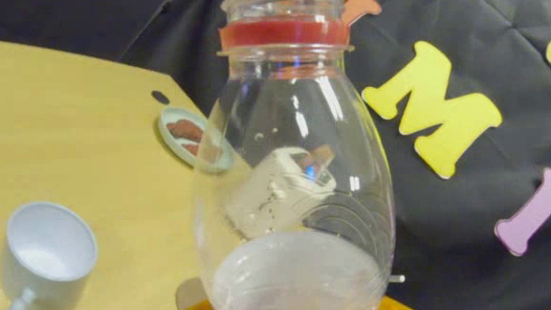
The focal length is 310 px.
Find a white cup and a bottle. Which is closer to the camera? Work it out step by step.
White cup: at (45, 277), depth ~ 16.6 cm
Bottle: at (292, 182), depth ~ 7.3 cm
Compare the depths: 7.3 < 16.6
Closer to the camera: bottle
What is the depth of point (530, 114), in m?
0.75
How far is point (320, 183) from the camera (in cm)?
7.4
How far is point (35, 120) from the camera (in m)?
0.38
